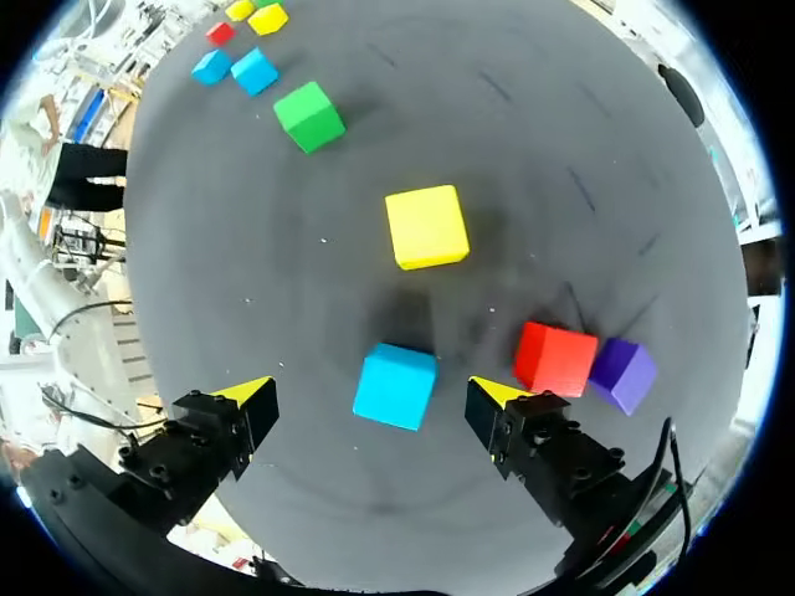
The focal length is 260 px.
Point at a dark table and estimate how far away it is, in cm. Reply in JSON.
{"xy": [373, 186], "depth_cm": 14.0}
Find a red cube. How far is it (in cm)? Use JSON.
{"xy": [555, 359], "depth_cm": 9.2}
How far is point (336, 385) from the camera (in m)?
0.14
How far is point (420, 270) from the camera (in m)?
0.13
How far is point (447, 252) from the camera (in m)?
0.10
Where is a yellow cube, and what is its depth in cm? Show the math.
Pixel: (427, 226)
Opposite edges: (390, 234), (463, 221)
Size in the image = √((463 − 390)² + (234 − 221)²) = 74 px
Actual size ≈ 3.1 cm
Depth = focal length × actual size / size in the image = 260 × 3.1 / 74 = 10.9 cm
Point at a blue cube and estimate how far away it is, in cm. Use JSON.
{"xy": [395, 385], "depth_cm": 10.4}
